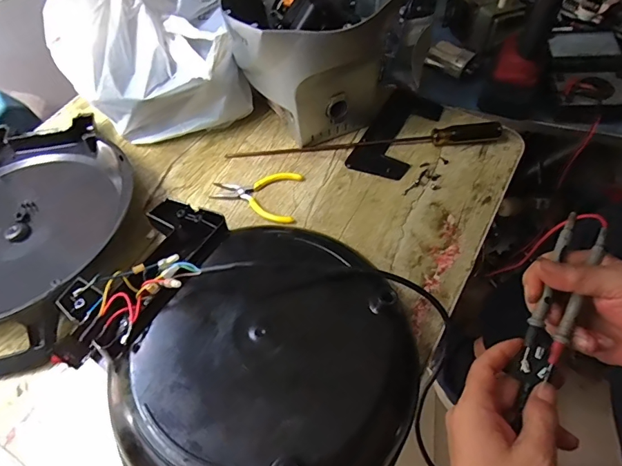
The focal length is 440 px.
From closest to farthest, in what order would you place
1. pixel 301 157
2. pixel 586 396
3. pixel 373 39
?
1. pixel 373 39
2. pixel 301 157
3. pixel 586 396

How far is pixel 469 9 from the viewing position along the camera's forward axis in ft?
2.420

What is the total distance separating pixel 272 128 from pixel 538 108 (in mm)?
407

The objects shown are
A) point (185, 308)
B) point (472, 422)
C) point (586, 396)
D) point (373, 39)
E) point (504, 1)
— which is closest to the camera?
point (472, 422)

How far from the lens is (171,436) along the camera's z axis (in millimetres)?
365

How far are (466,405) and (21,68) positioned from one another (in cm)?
111.5

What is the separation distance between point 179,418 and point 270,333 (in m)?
0.107

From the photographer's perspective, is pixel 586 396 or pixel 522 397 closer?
pixel 522 397

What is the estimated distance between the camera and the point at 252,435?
1.189 feet

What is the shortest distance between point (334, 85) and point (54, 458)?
54.6 cm

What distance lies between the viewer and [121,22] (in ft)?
1.822

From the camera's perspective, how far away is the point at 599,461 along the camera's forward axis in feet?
2.650

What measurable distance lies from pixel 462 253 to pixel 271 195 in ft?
0.856

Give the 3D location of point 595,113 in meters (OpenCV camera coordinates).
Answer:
(0.423, -0.178, 0.650)

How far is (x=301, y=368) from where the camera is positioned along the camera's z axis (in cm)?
40.0

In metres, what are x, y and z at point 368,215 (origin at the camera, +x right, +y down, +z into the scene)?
(0.075, -0.024, 0.573)

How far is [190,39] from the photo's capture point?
580 mm

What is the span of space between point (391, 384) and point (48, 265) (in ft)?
1.481

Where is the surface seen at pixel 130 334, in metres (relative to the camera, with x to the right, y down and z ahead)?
(-0.170, 0.096, 0.413)

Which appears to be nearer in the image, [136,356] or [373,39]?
[136,356]

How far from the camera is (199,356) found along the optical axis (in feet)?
1.336

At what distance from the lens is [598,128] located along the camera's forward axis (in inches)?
25.89

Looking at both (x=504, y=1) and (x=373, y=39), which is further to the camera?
(x=504, y=1)
